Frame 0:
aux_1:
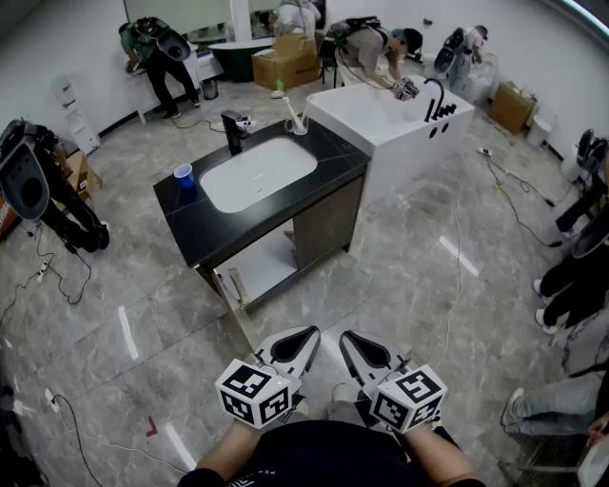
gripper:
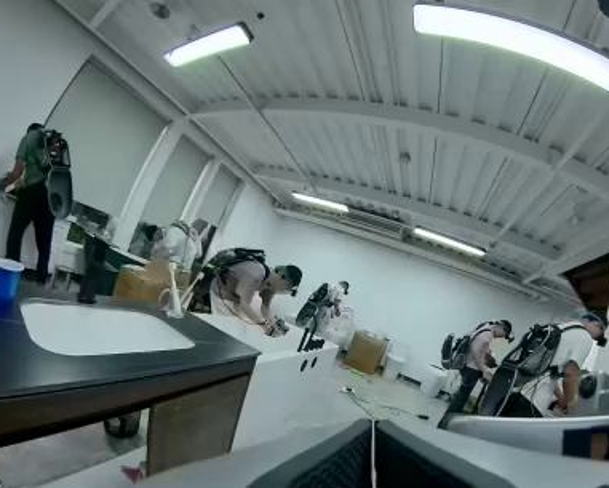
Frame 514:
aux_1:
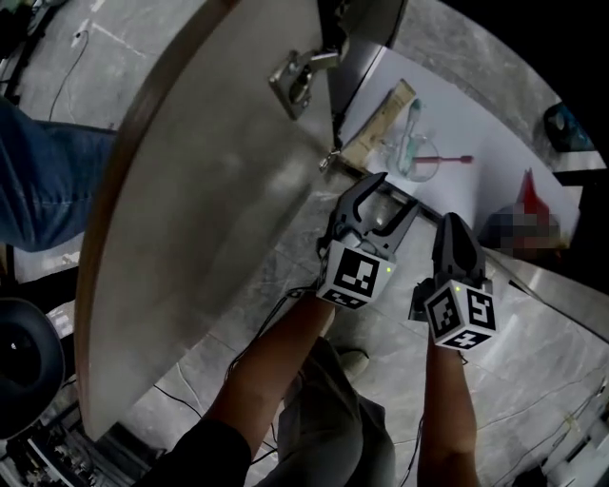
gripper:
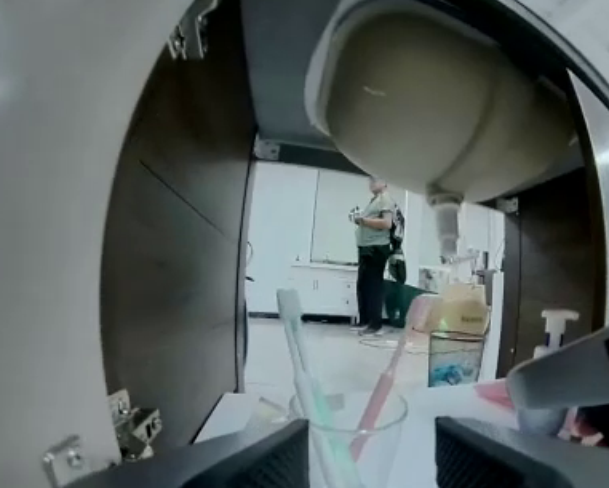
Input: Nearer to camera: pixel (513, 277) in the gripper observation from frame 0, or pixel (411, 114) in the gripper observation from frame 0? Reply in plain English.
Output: Of the two, pixel (513, 277) in the gripper observation from frame 0 and pixel (411, 114) in the gripper observation from frame 0, the one nearest the camera is pixel (411, 114) in the gripper observation from frame 0.
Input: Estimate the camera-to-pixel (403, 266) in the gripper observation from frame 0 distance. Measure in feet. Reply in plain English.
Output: Pixel (403, 266) in the gripper observation from frame 0 has a depth from the camera of 14.9 feet.
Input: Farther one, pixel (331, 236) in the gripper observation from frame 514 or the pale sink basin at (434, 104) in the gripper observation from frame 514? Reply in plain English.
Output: Of pixel (331, 236) in the gripper observation from frame 514 and the pale sink basin at (434, 104) in the gripper observation from frame 514, the one farther from the camera is pixel (331, 236) in the gripper observation from frame 514.
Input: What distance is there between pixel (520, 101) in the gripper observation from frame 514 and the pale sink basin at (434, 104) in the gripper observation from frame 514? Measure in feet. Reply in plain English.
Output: Pixel (520, 101) in the gripper observation from frame 514 and the pale sink basin at (434, 104) in the gripper observation from frame 514 sit about 0.4 feet from each other.
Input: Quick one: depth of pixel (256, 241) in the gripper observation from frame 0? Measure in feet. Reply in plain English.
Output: In camera coordinates, pixel (256, 241) in the gripper observation from frame 0 has a depth of 19.1 feet.
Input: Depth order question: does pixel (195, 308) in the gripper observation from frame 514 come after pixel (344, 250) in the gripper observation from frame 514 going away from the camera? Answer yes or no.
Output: no
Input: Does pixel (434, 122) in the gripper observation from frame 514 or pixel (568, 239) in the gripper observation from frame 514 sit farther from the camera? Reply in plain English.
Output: In terms of distance to the camera, between pixel (434, 122) in the gripper observation from frame 514 and pixel (568, 239) in the gripper observation from frame 514 the larger belongs to pixel (568, 239) in the gripper observation from frame 514.
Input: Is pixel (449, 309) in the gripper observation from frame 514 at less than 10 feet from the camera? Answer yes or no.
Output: yes
